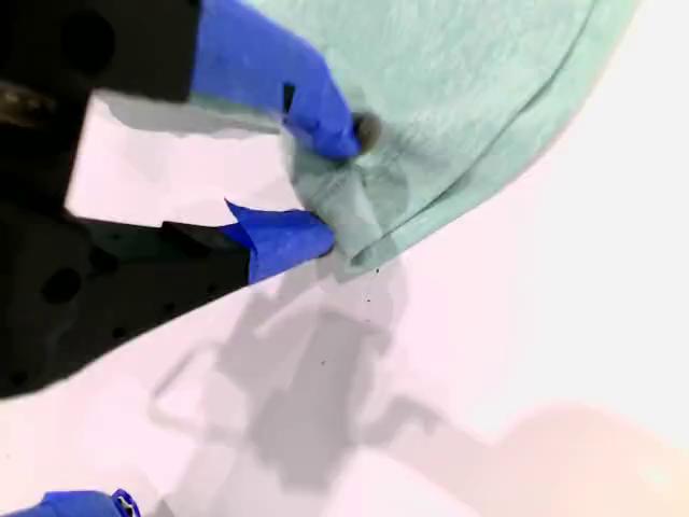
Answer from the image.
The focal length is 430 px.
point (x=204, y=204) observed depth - 13.5 cm
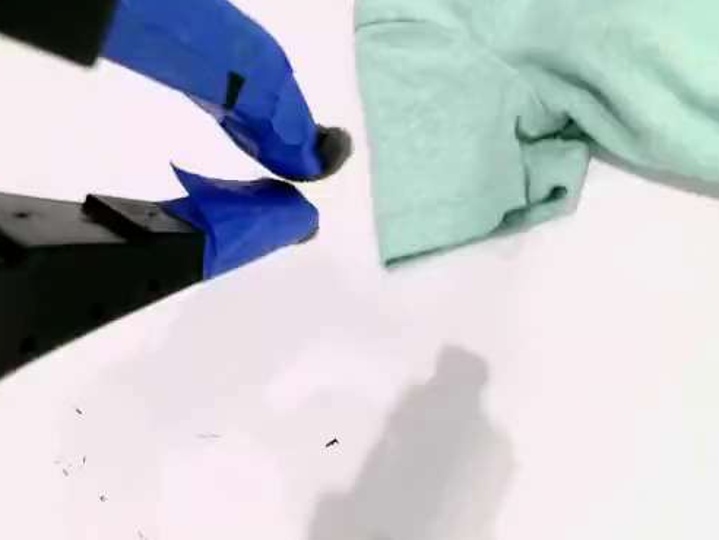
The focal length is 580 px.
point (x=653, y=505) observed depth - 12.6 cm
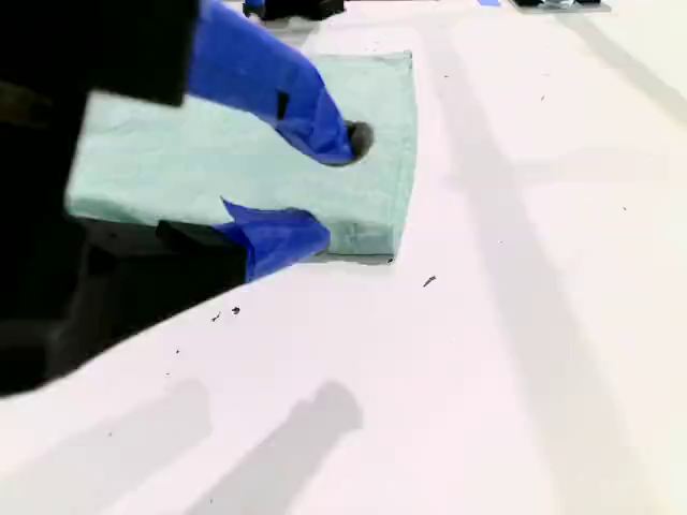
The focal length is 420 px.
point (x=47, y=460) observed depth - 10.7 cm
